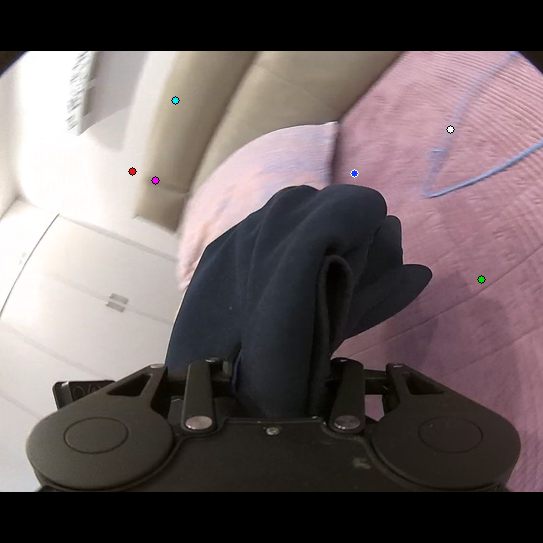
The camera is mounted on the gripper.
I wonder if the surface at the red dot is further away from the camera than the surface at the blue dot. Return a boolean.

true

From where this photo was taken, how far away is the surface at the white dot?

27.4 cm

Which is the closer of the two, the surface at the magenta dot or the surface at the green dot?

the surface at the green dot

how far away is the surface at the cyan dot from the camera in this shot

66.3 cm

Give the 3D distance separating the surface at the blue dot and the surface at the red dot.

117.7 cm

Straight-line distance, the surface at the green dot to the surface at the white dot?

26.6 cm

